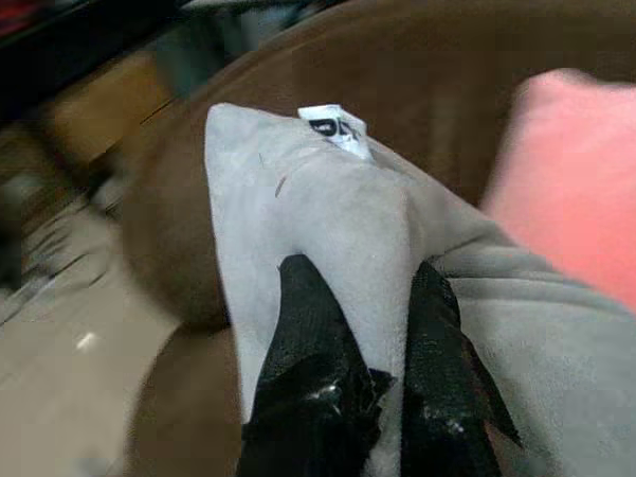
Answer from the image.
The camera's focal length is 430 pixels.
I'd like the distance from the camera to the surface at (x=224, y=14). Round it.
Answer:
91 cm
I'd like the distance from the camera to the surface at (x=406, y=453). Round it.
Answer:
6 cm
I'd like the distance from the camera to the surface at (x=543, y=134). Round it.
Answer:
32 cm
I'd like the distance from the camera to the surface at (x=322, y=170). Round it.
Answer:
9 cm
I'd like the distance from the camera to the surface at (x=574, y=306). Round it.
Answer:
10 cm
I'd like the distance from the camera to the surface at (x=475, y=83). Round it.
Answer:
47 cm
